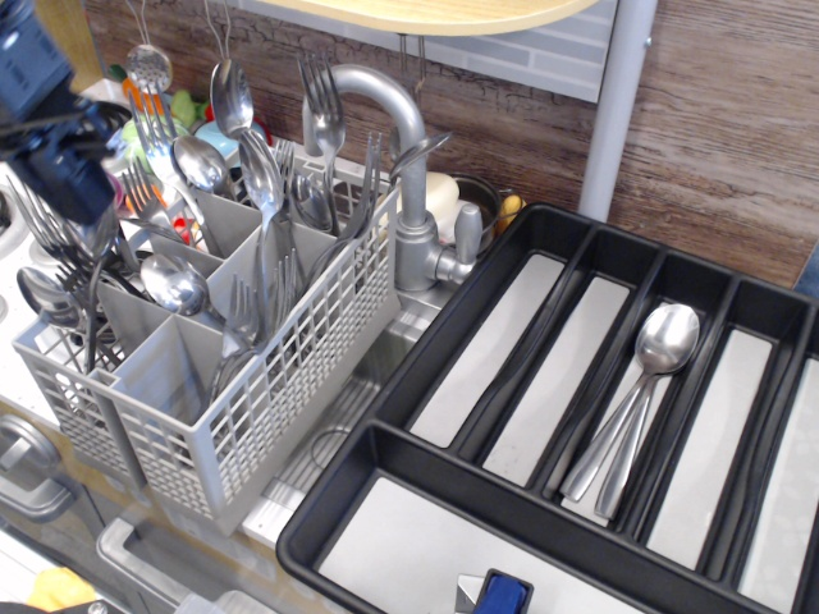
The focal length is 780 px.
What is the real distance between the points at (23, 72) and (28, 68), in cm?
0.4
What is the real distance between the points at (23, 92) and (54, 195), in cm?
6.3
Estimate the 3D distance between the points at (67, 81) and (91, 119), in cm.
4.1
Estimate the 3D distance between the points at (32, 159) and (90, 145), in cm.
4.4
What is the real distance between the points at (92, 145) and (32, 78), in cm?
4.1
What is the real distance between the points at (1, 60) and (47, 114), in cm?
2.9
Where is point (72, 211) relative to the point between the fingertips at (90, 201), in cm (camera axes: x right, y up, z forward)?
-0.8, -0.6, -0.4
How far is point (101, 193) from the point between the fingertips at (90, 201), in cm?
1.3
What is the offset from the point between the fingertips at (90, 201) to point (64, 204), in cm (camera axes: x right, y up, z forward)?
-1.0, -0.3, -0.9
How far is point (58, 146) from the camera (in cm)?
38.2
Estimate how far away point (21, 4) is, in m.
0.364
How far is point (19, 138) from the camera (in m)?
0.397
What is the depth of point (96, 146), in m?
0.378
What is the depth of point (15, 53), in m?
0.363
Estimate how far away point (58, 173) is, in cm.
39.0
